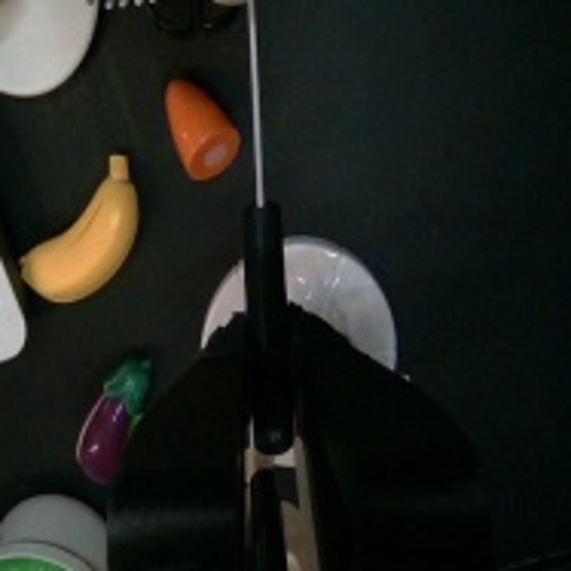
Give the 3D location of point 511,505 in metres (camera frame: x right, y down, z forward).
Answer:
(0.185, 0.136, 0.411)

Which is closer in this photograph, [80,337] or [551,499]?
[80,337]

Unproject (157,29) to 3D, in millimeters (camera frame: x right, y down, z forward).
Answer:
(-74, -111, 268)

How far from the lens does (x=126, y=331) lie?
0.33 metres

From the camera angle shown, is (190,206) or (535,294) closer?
(190,206)

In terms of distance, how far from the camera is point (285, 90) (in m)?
0.29

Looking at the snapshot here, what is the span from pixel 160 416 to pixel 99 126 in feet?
0.77

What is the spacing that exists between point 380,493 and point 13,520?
358 millimetres

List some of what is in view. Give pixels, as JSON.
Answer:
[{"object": "knife", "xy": [261, 178]}]

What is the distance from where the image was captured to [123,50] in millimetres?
270

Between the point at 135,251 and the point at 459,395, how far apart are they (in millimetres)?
250

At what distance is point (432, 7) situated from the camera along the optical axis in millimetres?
283

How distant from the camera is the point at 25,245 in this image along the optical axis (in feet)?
0.98

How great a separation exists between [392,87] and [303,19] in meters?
0.06

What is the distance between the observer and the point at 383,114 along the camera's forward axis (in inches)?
11.79

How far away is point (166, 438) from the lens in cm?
8.0

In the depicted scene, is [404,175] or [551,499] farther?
[551,499]

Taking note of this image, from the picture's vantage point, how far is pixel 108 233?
0.28 metres
